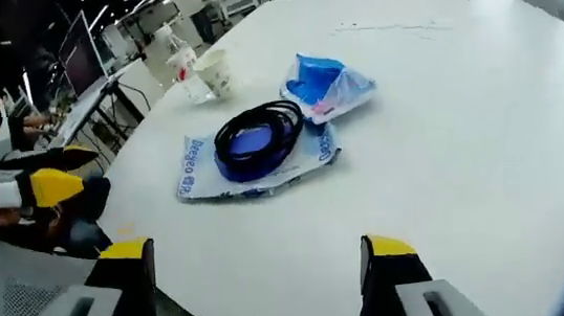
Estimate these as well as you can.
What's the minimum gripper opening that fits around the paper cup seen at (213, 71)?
5.0 cm
